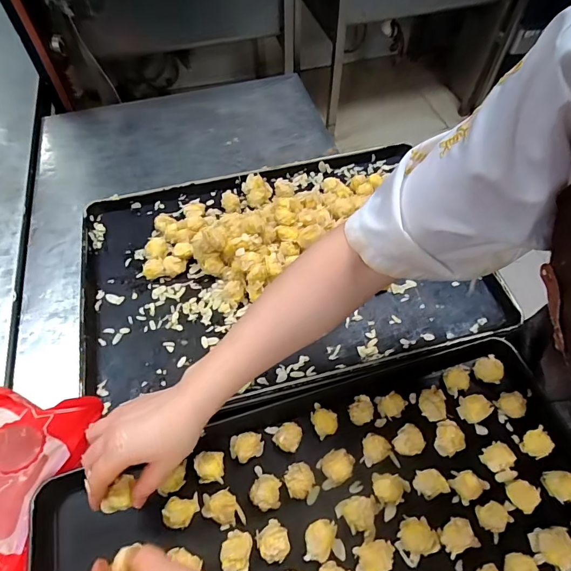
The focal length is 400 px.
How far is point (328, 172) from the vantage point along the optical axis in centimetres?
73.7

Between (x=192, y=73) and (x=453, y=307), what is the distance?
2.008 m

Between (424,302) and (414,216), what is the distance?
0.300 m

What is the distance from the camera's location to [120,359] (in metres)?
0.546

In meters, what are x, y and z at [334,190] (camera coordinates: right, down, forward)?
(0.084, -0.163, 0.681)

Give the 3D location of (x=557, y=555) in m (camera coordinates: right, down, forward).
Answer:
(0.278, 0.276, 0.408)

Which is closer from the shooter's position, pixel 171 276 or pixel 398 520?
pixel 398 520

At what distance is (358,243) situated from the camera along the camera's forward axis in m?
0.350

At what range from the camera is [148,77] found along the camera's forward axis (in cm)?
216.5

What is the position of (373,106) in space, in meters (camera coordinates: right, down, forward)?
(0.468, -0.957, 2.127)

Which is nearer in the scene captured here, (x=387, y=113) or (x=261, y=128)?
(x=261, y=128)

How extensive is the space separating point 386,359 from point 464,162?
0.988 feet

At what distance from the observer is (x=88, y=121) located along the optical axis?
2.890 feet

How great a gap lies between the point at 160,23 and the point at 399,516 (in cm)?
161.8

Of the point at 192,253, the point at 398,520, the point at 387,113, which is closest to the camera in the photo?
the point at 398,520

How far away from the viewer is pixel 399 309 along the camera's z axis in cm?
57.7

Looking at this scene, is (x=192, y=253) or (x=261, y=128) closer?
(x=192, y=253)

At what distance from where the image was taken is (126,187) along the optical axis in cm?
75.4

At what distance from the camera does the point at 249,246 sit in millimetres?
578

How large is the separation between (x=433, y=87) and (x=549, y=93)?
227.0 cm

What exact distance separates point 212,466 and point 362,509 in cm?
17.1

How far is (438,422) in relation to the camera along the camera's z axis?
480mm

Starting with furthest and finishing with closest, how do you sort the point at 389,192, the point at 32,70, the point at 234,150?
the point at 32,70
the point at 234,150
the point at 389,192
